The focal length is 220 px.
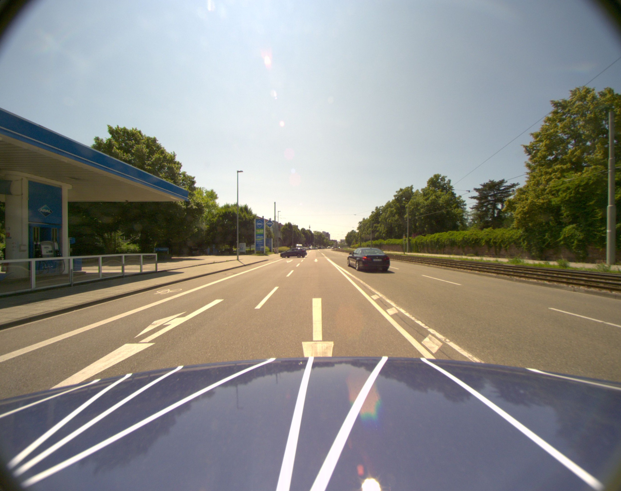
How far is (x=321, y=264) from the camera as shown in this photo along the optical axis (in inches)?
733

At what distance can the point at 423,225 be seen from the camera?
5016 centimetres

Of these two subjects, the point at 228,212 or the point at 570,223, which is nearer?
the point at 570,223

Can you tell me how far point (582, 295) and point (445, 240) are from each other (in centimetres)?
2929

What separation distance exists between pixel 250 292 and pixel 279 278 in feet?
10.5

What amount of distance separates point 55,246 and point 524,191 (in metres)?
37.5

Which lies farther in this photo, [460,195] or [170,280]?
[460,195]

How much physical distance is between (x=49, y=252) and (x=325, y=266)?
14850 mm

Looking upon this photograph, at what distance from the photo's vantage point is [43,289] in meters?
8.28

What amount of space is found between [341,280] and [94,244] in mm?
26893

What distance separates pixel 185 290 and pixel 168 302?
1.90 meters

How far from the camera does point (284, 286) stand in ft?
30.9

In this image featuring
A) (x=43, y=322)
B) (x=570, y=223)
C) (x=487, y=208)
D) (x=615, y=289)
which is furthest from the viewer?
(x=487, y=208)

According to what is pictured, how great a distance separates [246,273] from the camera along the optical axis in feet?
46.3

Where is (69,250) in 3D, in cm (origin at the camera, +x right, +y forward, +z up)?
(-1276, 1151, -14)

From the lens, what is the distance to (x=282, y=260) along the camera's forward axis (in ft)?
87.5

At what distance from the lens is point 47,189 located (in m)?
10.3

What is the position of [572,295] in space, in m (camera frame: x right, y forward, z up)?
(8.30, 6.93, -1.49)

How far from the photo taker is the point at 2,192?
895 centimetres

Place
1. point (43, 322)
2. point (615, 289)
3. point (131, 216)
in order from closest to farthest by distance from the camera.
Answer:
point (43, 322), point (615, 289), point (131, 216)

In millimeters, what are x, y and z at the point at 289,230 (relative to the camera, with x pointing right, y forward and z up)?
(-8046, 79497, 6493)

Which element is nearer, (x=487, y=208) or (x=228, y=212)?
(x=228, y=212)

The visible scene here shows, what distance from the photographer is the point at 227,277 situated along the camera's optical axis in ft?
41.1
